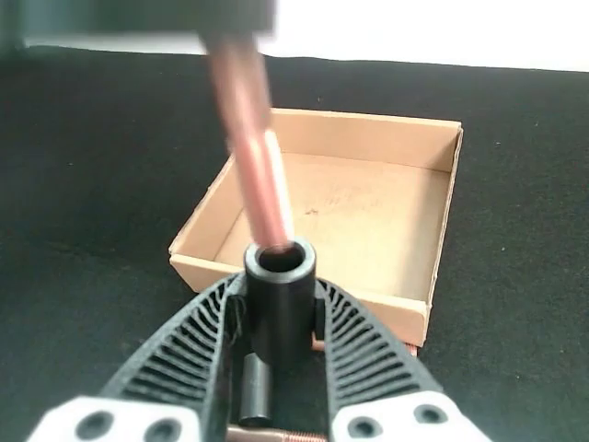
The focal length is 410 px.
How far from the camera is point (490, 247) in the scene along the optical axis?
27.5cm

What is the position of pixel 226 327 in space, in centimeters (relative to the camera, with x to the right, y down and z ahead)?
(-2.0, 2.8, 10.8)

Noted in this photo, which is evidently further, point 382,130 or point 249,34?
point 382,130

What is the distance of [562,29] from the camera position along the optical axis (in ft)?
1.195

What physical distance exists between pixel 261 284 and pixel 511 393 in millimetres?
175

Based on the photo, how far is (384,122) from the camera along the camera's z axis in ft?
1.039

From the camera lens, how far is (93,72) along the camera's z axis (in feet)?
1.753

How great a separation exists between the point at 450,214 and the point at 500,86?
165mm

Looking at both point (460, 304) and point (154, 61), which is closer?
point (460, 304)

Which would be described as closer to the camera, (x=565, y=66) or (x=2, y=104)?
(x=565, y=66)

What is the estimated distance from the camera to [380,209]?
308 mm

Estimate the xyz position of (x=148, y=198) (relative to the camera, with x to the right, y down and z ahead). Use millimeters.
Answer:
(-134, -20, 361)

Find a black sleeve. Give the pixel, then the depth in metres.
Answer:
[279,295], 0.109 metres

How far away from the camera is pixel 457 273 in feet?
0.872

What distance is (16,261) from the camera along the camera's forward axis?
33.5 cm

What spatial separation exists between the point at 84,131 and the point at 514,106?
0.428m

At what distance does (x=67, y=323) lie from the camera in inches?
11.32

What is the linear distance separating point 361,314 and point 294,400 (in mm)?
144
